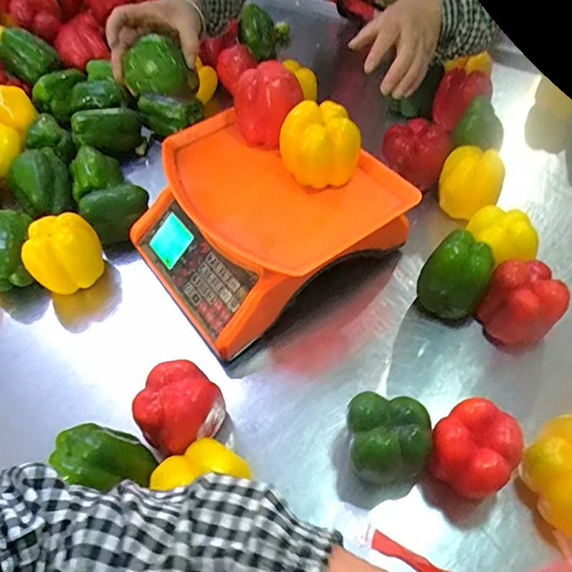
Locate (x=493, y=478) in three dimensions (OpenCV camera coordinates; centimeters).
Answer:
(18.2, 16.8, 43.5)

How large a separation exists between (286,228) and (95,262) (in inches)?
10.47

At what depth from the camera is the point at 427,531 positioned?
0.478 meters

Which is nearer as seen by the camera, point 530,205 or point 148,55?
point 148,55

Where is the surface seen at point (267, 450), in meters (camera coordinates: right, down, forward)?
(-0.020, 0.176, 0.531)

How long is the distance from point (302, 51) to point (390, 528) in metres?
0.963

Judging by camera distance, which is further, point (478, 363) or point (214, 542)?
point (478, 363)

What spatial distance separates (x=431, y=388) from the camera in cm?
56.7

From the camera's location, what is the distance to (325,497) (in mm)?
495

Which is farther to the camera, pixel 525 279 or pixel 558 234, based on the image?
pixel 558 234

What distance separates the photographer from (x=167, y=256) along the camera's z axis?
64.0 cm

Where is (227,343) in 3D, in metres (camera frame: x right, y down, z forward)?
(-0.066, 0.065, 0.561)

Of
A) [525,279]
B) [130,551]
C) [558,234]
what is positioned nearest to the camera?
[130,551]

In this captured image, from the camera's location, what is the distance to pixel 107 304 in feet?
2.258

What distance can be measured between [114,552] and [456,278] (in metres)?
0.428

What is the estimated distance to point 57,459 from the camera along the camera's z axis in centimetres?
41.9

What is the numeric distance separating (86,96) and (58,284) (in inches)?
14.51

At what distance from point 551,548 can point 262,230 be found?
413mm

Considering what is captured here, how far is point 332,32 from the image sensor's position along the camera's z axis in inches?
42.46

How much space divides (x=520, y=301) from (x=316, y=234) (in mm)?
232

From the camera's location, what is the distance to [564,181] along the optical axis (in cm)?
75.7

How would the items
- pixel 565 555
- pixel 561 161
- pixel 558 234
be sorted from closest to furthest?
pixel 565 555 → pixel 558 234 → pixel 561 161

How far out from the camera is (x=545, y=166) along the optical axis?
2.534 ft
